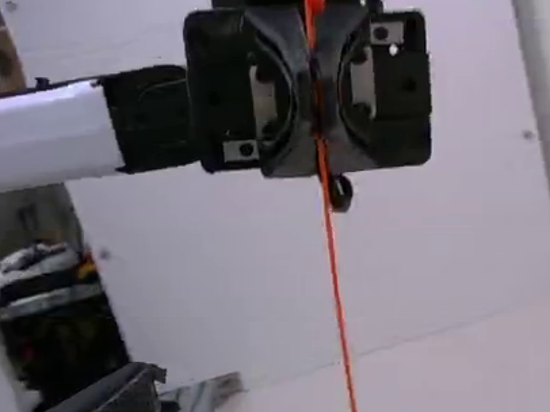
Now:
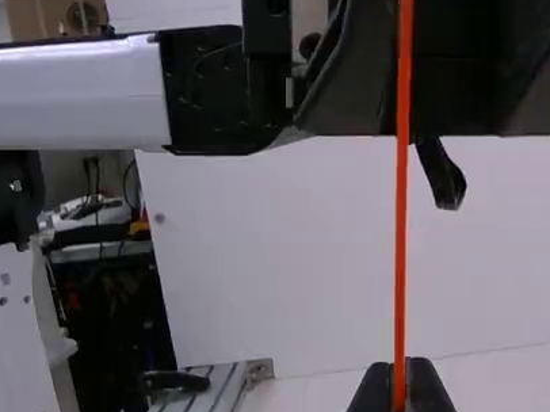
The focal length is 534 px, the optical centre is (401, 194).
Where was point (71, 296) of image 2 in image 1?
[25, 351]
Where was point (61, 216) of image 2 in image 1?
[3, 271]
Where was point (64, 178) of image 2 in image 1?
[1, 232]
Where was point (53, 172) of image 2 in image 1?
out of view
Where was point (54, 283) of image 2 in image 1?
[6, 341]
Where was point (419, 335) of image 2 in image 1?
[376, 325]
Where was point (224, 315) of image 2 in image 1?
[184, 337]
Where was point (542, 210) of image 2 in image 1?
[471, 190]
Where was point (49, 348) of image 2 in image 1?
[10, 404]
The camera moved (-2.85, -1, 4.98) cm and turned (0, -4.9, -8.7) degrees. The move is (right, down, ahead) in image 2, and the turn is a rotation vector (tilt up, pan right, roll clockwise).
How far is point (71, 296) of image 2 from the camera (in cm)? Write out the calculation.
In image 1: (25, 351)
Lens distortion: small
Corrected for the turn = (25, 351) rotated by (0, 4.9, 8.7) degrees = (72, 290)
Shift in y = 290 - 296 = -6 px, too small to triangulate
Depth by eye ≈ 175.8 cm
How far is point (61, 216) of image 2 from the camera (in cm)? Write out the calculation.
In image 1: (3, 271)
Lens distortion: too large to triangulate
Depth by eye ≈ 183.4 cm
